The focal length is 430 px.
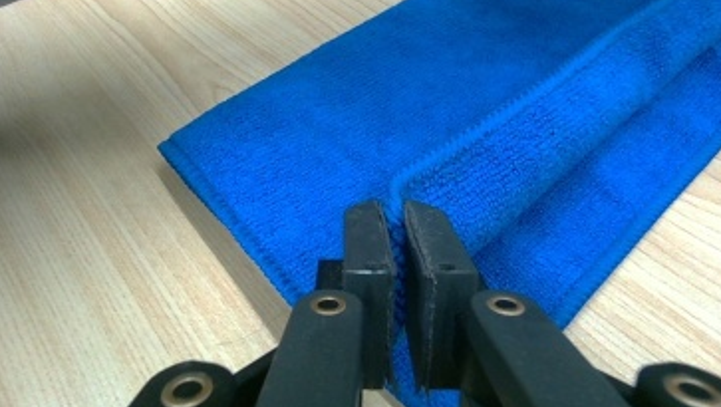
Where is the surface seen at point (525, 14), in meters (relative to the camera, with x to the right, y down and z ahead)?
(0.080, -0.092, 0.212)

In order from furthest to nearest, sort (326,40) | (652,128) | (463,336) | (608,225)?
1. (326,40)
2. (652,128)
3. (608,225)
4. (463,336)

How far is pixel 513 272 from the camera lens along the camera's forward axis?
5.28 inches

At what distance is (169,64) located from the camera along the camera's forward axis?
0.684ft

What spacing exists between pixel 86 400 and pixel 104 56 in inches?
6.49

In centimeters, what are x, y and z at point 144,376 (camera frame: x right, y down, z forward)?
(-6.6, 5.3, 13.0)

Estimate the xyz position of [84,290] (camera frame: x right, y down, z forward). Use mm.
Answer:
(-95, 30, 145)

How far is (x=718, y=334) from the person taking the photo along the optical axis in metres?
0.135

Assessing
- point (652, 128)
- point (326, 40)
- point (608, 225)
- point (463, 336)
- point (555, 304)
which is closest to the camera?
point (463, 336)

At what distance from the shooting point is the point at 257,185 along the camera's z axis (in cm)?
15.2

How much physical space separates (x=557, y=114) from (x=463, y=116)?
1.44 inches

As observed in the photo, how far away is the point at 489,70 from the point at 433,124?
0.140 feet

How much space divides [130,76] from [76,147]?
0.045 meters

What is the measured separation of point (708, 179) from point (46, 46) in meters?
0.307

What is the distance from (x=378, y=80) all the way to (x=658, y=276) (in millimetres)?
128

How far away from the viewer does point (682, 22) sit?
0.185 meters

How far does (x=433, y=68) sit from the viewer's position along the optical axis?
19.3 cm

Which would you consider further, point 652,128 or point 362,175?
point 652,128

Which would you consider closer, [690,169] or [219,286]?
[219,286]

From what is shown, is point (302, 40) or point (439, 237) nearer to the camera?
point (439, 237)

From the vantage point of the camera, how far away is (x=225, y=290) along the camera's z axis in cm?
14.5

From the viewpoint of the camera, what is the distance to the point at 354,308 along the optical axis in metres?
0.068

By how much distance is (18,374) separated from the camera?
0.427 ft
